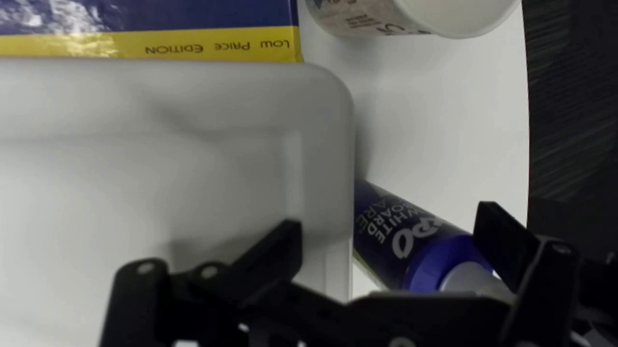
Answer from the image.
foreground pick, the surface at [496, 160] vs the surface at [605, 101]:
the surface at [496, 160]
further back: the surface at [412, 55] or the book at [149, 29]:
the surface at [412, 55]
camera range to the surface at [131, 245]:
13 centimeters
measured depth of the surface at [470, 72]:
32 centimeters
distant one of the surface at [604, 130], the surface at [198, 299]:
the surface at [604, 130]
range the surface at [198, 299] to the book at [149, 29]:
14 centimeters
